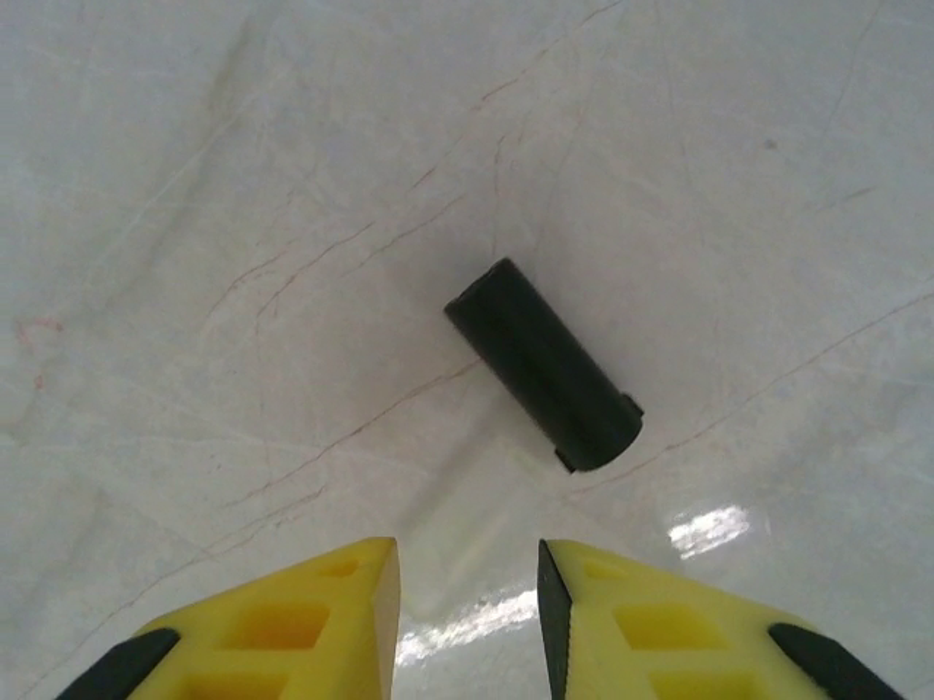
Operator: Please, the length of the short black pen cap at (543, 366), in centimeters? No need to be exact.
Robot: about 4 cm
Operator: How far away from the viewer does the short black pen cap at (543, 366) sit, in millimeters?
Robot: about 96 mm
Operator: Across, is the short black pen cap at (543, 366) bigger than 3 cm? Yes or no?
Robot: no
